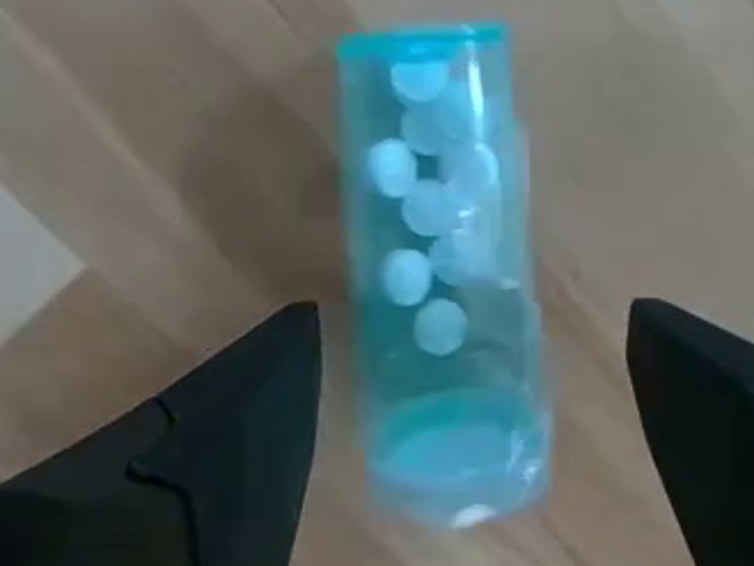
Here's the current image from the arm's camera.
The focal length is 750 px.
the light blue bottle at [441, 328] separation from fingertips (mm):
12
